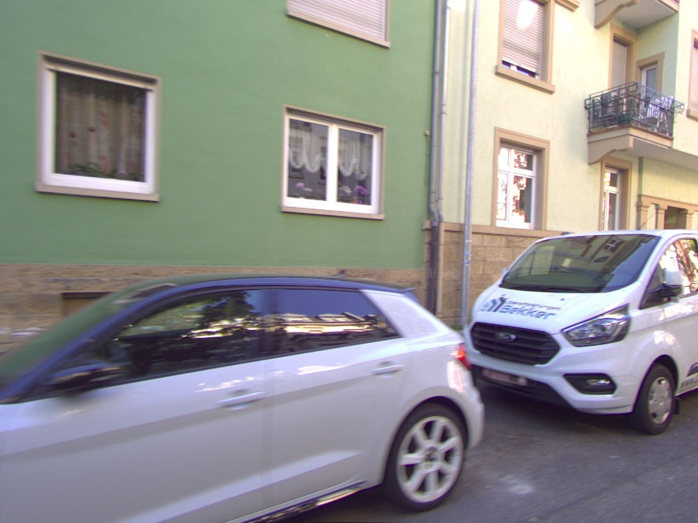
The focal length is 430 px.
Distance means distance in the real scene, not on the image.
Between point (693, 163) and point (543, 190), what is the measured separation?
6774mm

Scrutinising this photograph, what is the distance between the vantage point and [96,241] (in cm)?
558

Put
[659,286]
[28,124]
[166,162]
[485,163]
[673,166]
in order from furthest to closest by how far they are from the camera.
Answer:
[673,166] → [485,163] → [166,162] → [28,124] → [659,286]

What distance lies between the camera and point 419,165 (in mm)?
8216

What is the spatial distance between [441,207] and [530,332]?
4776mm

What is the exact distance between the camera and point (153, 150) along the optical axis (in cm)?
587

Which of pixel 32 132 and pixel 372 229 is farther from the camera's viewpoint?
pixel 372 229

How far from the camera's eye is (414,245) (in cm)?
824

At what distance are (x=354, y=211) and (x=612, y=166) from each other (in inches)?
341

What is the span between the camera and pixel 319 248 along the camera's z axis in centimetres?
724

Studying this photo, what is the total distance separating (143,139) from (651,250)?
6332mm

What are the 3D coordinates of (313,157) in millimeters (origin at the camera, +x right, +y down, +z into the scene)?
(-620, -1755, 7582)

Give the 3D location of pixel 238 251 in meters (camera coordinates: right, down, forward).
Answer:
(-1.68, -0.14, 6.56)

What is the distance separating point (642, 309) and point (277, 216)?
494 centimetres

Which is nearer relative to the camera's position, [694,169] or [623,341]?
[623,341]

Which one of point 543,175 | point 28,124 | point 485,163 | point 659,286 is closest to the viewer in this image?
point 659,286

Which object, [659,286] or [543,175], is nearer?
[659,286]

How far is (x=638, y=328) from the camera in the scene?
392cm

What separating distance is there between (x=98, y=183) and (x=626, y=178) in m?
12.7

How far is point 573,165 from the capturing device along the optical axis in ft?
35.3

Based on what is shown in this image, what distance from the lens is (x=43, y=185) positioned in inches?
208

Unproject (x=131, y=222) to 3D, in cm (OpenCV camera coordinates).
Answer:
(-292, -50, 577)

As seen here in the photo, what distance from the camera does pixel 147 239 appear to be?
5.92 m
